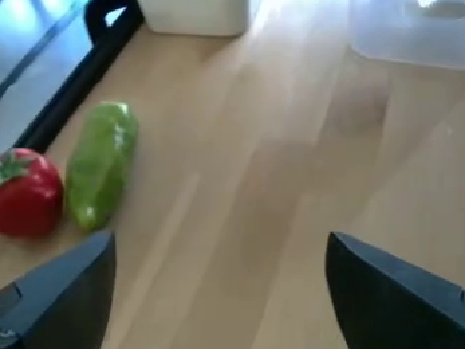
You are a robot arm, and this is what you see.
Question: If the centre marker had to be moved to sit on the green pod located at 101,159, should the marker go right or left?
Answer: Left

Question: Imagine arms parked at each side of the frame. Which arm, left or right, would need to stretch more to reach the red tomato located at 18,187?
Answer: Right

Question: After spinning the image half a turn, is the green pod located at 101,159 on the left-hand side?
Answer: No

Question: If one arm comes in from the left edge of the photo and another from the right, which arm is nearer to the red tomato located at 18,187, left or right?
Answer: Left

